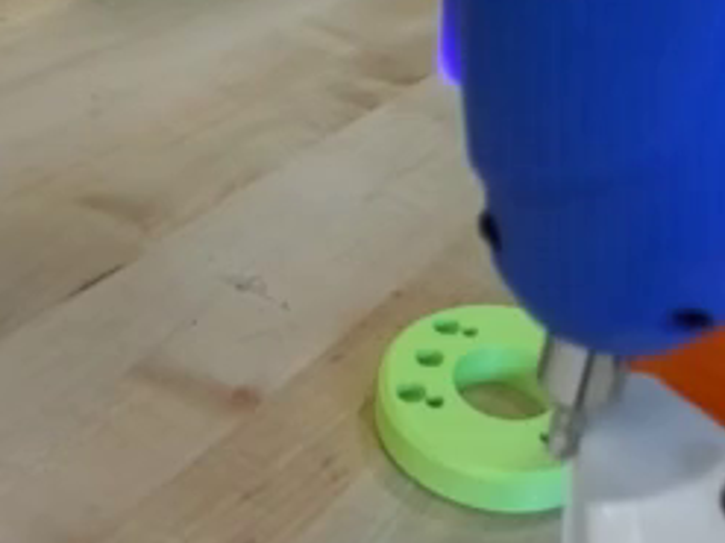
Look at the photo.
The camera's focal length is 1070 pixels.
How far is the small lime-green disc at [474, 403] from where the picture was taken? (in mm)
369
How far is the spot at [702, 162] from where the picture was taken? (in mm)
77
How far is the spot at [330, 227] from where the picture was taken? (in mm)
458
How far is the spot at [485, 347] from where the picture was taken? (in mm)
380
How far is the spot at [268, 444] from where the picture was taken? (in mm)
365
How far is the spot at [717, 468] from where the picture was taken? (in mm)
92
